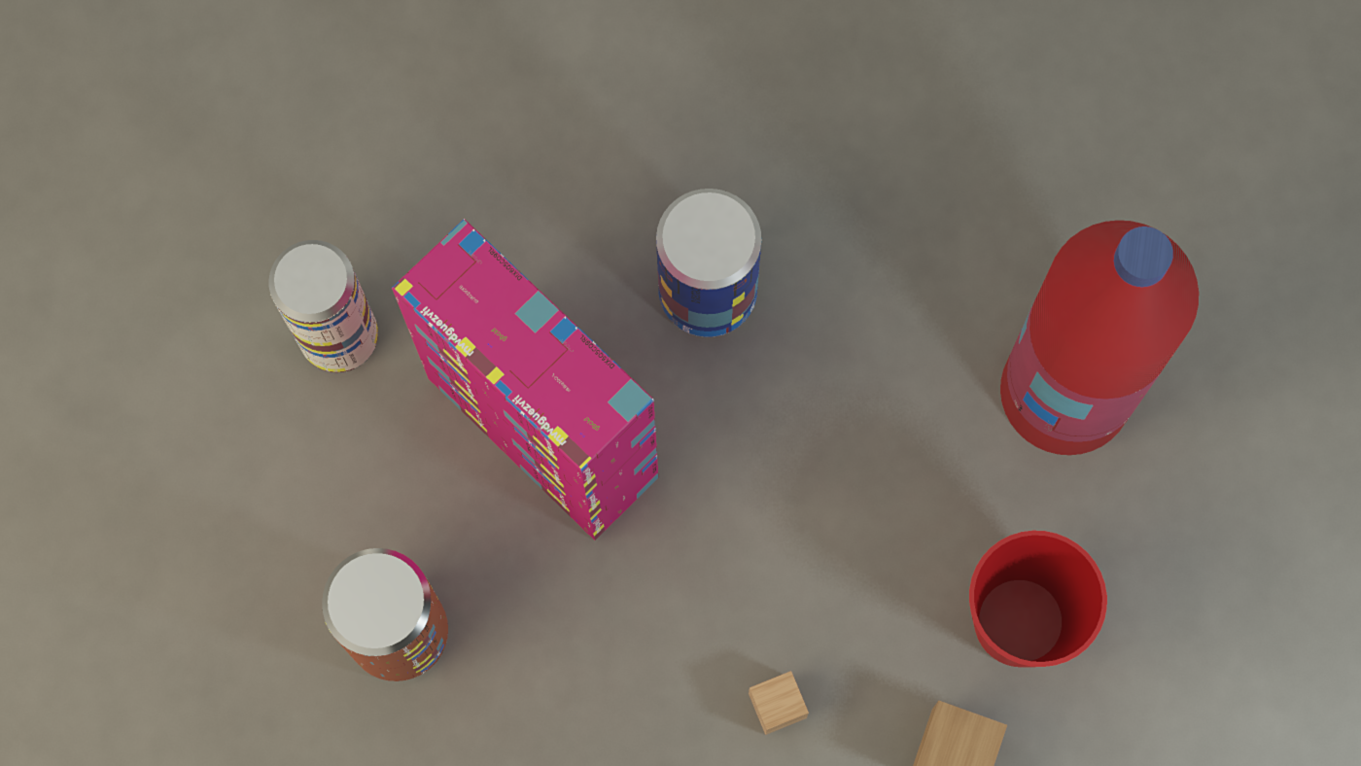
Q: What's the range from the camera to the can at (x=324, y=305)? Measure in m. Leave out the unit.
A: 1.60
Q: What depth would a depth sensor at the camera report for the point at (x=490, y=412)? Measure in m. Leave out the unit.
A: 1.60
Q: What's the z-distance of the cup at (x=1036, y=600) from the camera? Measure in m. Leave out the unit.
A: 1.68
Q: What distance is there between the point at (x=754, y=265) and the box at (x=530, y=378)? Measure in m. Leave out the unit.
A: 0.20
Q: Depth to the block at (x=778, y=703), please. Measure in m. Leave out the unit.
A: 1.64
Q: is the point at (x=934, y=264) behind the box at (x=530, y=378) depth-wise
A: Yes
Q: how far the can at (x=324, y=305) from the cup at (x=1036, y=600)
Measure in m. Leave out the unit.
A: 0.50
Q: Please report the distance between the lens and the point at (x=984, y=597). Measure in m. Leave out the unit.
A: 1.67
